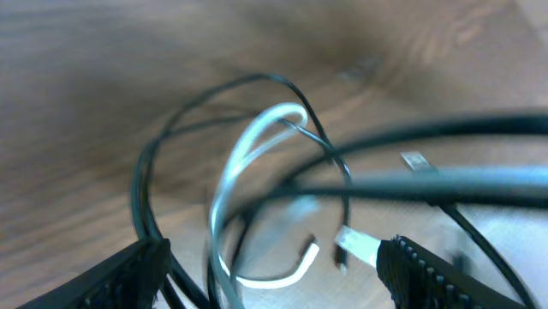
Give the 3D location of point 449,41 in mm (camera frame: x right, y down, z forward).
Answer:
(284, -185, 450)

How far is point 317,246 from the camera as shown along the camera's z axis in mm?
269

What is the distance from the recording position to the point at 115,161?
8.81 inches

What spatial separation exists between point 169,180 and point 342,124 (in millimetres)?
196

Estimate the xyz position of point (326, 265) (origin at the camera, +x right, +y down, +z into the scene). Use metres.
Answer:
(0.049, 0.107, 0.268)

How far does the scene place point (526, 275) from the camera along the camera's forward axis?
0.371 meters

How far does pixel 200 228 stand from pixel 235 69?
0.527ft

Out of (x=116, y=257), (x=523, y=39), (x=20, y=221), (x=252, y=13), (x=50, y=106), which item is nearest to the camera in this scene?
(x=116, y=257)

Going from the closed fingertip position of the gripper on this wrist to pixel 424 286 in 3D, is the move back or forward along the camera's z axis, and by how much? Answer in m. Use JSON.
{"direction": "back", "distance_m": 0.020}

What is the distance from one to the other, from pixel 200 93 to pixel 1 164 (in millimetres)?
157

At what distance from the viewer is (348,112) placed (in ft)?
1.081

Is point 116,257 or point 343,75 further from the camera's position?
point 343,75

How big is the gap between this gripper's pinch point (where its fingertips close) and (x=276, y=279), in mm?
170

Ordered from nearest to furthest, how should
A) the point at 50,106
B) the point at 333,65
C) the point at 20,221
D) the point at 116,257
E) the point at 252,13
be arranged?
the point at 116,257 < the point at 20,221 < the point at 50,106 < the point at 252,13 < the point at 333,65

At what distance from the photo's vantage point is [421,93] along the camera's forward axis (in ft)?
1.277

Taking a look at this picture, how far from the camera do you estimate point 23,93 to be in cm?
21.3

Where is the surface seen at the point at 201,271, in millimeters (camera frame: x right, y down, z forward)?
(-61, 95, 226)

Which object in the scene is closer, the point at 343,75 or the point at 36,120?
the point at 36,120

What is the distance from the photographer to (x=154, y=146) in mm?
239

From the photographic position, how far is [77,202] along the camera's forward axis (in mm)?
207

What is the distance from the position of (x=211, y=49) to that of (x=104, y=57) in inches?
3.84

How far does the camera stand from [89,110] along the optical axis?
227mm

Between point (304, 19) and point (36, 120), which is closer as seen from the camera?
point (36, 120)

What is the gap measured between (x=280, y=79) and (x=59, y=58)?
0.658 ft

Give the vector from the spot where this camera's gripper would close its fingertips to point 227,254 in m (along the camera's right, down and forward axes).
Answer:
(-0.041, 0.051, 0.142)

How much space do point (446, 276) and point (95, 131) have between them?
250 mm

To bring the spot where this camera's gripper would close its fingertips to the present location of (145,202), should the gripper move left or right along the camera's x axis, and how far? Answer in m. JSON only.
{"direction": "left", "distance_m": 0.105}
